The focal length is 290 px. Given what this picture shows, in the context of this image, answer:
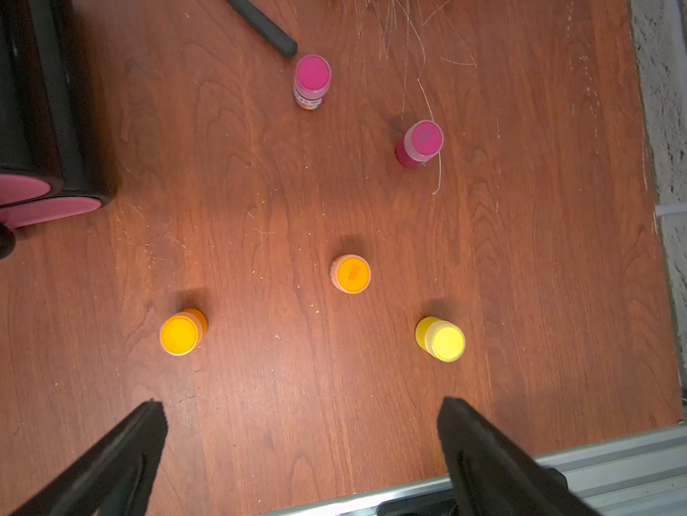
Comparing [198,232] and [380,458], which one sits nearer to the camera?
[198,232]

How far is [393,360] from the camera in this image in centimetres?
31.3

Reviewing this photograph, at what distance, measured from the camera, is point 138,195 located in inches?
10.31

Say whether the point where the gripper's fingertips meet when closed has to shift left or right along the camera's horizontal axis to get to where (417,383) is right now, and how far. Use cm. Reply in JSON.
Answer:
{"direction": "right", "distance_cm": 8.7}

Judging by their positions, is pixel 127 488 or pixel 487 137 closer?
pixel 127 488

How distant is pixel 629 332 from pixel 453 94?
0.329 m

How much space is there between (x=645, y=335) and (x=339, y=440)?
0.376m

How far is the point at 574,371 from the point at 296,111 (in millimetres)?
410

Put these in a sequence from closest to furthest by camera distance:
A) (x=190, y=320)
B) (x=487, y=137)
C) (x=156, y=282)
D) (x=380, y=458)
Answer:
(x=190, y=320) → (x=156, y=282) → (x=380, y=458) → (x=487, y=137)

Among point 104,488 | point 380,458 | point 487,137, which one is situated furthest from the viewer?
point 487,137

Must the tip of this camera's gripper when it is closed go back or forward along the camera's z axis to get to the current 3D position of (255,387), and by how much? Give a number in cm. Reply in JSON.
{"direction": "forward", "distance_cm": 18.7}

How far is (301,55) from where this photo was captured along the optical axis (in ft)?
0.989

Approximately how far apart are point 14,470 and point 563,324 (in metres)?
0.577

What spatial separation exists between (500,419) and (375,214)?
0.247m

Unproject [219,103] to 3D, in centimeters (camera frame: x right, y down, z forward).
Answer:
(-12.8, -14.7, 28.1)

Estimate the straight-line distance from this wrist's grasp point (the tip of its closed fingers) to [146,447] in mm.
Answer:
49

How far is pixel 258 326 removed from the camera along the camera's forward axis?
28.4 cm

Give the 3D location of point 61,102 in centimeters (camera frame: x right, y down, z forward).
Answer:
(-21.5, -11.0, 19.3)

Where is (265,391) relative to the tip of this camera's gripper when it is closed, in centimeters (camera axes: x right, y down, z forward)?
(-6.8, 7.5, 18.9)

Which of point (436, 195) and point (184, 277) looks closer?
point (184, 277)

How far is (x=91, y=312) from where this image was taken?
0.251 meters

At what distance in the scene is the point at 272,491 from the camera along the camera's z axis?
0.932ft

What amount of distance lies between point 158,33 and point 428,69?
28.8 cm

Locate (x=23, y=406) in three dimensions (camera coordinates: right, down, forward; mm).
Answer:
(-300, 130, 237)

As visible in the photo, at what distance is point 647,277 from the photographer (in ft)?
1.272

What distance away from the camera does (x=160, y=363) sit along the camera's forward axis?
0.863ft

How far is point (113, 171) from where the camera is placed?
257 millimetres
